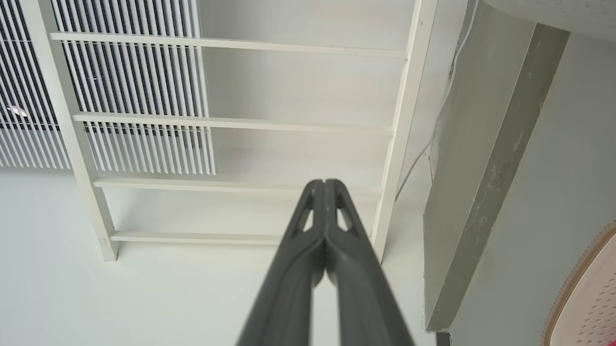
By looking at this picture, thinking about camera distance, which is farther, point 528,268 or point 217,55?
point 217,55

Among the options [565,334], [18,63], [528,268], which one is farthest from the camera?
[18,63]

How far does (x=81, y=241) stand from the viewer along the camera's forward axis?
3.473 ft

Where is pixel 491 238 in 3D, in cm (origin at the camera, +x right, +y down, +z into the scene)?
(46.7, 16.6, 82.0)

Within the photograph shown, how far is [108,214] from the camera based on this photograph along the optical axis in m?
1.00

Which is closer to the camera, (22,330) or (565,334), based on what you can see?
(565,334)

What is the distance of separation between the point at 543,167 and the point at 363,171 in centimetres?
58.7

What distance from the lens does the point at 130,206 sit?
1076 millimetres

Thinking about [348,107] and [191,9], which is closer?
[191,9]

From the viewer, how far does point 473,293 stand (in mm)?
901

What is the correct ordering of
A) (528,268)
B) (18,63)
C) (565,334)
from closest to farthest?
(565,334) < (528,268) < (18,63)

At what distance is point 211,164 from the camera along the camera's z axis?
998mm

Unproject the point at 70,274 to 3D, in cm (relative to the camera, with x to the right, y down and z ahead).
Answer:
(-74.5, 31.9, 102.9)

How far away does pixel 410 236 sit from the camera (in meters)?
1.10

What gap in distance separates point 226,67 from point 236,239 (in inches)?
21.17

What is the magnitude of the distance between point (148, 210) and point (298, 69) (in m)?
0.67

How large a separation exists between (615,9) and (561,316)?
409 mm

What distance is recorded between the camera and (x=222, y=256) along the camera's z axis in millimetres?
1059

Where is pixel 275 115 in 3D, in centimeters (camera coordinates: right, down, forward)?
(-10.6, -19.1, 107.5)

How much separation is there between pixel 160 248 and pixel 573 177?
1092 millimetres

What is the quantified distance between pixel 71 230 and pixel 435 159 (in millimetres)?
1201

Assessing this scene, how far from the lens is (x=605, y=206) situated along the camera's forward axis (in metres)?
0.50

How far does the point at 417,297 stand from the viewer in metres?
1.05
